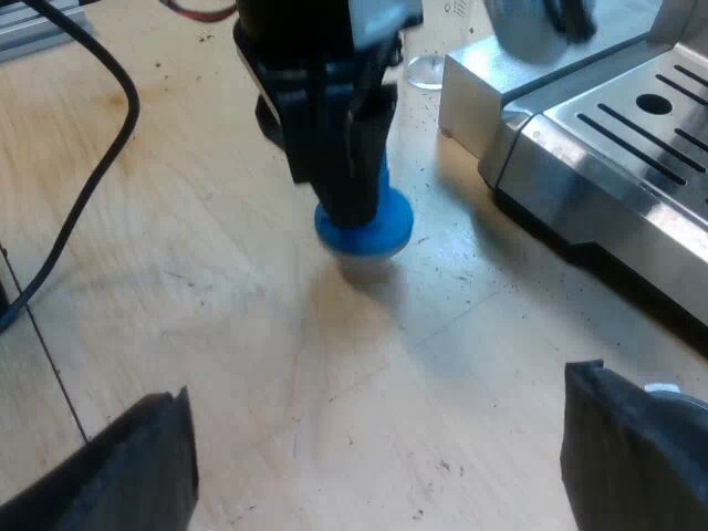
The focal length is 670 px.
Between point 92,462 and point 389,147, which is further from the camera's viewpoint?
point 389,147

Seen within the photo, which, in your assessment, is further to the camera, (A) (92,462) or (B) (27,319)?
(B) (27,319)

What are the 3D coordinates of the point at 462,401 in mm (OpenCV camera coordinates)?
(45, 56, 306)

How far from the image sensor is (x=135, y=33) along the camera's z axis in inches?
20.28

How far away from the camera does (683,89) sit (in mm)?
369

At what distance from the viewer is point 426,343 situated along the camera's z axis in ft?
1.070

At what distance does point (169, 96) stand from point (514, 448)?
32.5cm

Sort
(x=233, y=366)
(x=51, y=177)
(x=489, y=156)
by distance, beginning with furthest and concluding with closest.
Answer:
(x=51, y=177) > (x=489, y=156) > (x=233, y=366)

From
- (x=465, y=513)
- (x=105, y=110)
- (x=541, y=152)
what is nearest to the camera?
(x=465, y=513)

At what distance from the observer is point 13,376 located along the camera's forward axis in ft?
1.032

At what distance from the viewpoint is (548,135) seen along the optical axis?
1.133 feet

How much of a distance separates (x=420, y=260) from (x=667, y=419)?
277mm

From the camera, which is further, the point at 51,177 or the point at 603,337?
the point at 51,177

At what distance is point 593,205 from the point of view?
12.91 inches

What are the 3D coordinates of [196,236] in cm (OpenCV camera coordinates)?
(-9.3, -2.3, 37.4)

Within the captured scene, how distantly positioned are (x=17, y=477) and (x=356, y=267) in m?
0.182

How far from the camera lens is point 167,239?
1.221ft

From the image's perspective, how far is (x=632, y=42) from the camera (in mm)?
412

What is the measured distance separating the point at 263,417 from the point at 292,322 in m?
0.054

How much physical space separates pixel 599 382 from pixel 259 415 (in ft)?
0.724

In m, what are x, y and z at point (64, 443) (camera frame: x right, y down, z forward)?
(-0.128, 0.071, 0.293)

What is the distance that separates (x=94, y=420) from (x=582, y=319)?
0.233m

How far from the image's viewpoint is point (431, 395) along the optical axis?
307 mm
